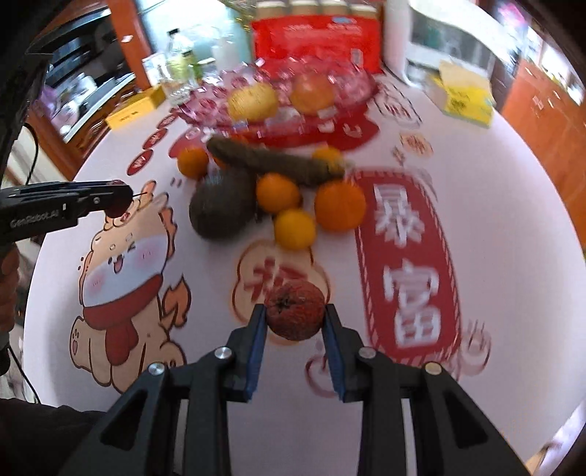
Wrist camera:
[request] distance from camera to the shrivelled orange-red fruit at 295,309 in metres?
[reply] 0.104 m
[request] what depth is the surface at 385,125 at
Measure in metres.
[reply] 0.274 m
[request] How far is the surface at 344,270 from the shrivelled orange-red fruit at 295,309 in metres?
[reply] 0.090 m
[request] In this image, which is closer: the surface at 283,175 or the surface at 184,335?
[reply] the surface at 184,335
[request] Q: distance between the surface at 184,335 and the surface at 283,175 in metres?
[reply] 0.169 m
